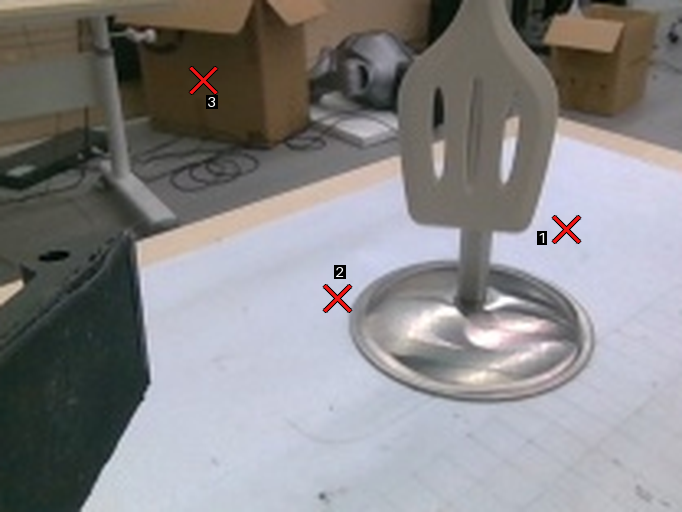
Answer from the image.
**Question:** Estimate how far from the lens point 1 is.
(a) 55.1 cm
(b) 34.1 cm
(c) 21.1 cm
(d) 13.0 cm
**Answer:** (a)

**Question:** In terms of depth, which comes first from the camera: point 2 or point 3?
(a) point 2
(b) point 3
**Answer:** (a)

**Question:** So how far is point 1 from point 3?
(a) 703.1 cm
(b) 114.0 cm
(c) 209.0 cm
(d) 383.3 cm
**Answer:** (c)

